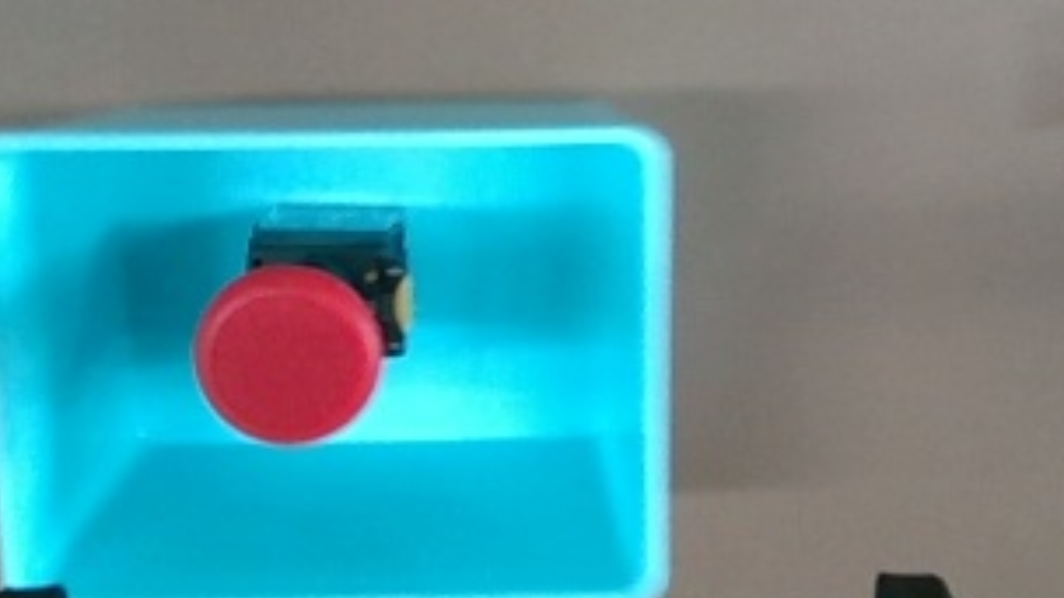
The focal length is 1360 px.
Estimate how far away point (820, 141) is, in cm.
35.4
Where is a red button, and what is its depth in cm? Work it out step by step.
Location: (288, 351)
Edges: (197, 354), (383, 354)
Span in pixels = 383 - 197 = 186 px
Real span ≈ 3.8 cm
Distance = focal length · real span / span in pixels = 1360 · 3.8 / 186 = 27.8 cm
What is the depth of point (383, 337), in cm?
30.5
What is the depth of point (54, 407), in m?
0.315
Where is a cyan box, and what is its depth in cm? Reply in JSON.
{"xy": [498, 473], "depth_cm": 35.0}
